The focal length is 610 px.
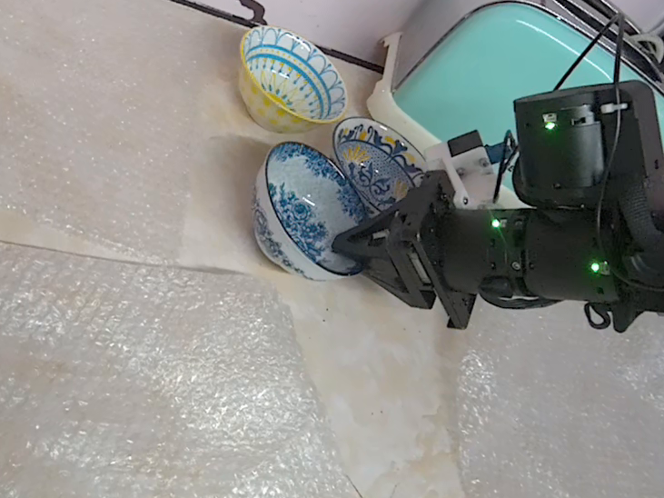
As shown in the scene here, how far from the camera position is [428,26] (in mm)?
702

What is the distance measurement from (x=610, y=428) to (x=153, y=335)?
1.458ft

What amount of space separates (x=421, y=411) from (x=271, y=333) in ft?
0.448

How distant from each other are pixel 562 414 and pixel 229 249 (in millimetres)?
333

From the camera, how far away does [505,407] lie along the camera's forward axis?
0.585 metres

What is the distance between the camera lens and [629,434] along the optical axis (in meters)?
0.662

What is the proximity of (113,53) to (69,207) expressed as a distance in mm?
180

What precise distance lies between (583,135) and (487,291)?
11.6cm

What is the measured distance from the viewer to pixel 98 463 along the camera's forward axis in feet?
1.137

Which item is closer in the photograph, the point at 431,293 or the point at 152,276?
the point at 152,276

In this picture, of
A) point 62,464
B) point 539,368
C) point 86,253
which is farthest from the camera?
point 539,368

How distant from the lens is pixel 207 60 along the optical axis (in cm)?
60.1

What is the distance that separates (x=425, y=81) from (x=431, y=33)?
1.94 inches

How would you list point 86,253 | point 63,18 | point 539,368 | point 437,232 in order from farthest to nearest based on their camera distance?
point 539,368, point 63,18, point 437,232, point 86,253

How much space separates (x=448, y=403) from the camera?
1.801 ft

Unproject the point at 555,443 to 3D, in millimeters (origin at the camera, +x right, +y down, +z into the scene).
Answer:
(175, 151, 597)

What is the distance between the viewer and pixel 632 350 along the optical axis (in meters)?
0.749

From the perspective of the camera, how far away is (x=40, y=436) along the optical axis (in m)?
0.332

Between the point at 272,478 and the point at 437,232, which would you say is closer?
the point at 272,478

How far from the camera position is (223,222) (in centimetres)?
50.3

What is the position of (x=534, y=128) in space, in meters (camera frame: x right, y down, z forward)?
(0.111, -0.068, 0.403)

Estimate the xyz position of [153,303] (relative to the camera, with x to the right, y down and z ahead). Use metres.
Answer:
(-0.128, 0.036, 0.424)
